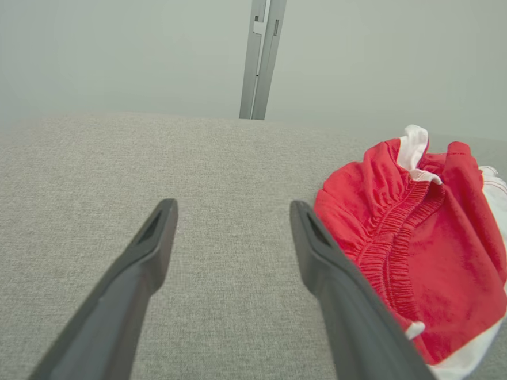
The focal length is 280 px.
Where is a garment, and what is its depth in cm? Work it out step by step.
Pixel: (412, 210)
Opposite edges: (372, 147), (501, 321)
Size in pixels = sqrt((501 - 372)^2 + (321 - 147)^2) = 217 px
True size: about 18.3 cm
Distance from the camera = focal length * true size / size in pixels = 280 * 18.3 / 217 = 23.6 cm
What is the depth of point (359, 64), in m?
0.724
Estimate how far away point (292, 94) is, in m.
0.762
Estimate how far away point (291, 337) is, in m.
0.182
